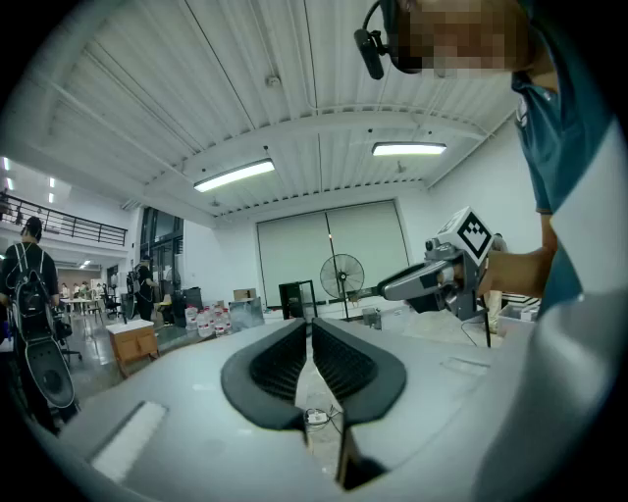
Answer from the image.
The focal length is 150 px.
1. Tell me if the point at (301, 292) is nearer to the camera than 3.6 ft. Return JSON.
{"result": false}
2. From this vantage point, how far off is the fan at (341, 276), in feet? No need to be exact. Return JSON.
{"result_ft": 9}
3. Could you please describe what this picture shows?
A fisheye view past a gripper's dark ribbed fingers shows a large white room where a person in a teal shirt, wearing a headset, holds a device with a black-and-white marker cube, with other people and furniture in the background.
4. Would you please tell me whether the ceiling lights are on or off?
They are on.
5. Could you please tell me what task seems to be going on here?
Someone seems to be operating hand-held gripper devices, perhaps to record a demonstration, though the exact task isn't clear.
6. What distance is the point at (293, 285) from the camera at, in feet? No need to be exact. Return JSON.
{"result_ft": 9}
